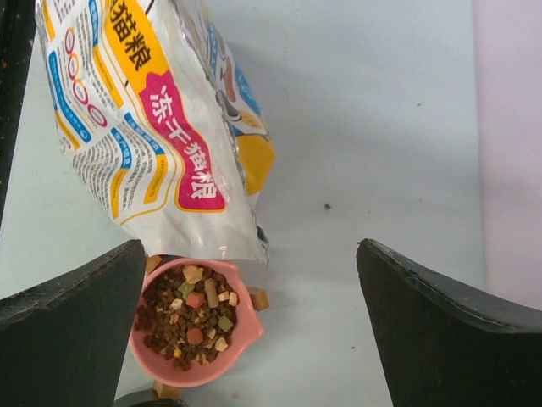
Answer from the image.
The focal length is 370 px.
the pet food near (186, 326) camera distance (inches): 15
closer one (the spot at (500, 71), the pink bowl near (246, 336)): pink bowl near (246, 336)
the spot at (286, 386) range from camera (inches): 18
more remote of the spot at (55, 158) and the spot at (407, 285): spot at (55, 158)
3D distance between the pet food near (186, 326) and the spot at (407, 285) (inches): 12
